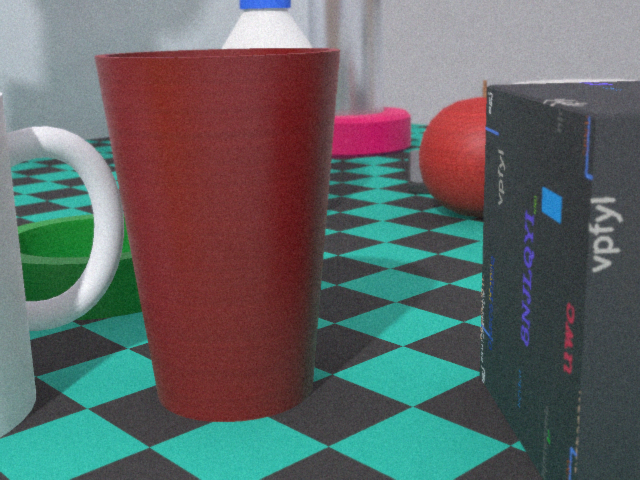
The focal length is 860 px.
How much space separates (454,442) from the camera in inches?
9.60

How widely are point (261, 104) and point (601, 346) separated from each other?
106mm

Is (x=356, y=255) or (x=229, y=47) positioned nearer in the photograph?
(x=356, y=255)

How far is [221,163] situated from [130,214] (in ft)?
0.12

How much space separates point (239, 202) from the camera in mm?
237

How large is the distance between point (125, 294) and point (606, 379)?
0.22m

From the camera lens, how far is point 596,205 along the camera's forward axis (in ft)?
0.60

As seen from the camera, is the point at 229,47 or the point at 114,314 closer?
the point at 114,314

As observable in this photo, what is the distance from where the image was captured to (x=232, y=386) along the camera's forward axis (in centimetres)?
25.5

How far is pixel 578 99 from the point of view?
210 mm

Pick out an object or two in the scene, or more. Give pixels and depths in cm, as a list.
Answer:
- cup (225, 217): 23.7 cm

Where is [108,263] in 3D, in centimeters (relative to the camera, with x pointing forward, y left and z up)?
(29.3, 7.2, -0.8)

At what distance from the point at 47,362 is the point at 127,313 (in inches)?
2.11

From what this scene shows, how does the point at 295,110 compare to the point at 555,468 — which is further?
the point at 295,110

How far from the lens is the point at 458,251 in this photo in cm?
44.3

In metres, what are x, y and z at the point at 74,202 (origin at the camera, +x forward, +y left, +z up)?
(0.591, 0.169, 0.026)

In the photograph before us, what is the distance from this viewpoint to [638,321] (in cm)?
18.9

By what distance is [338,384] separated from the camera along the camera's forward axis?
0.28 meters
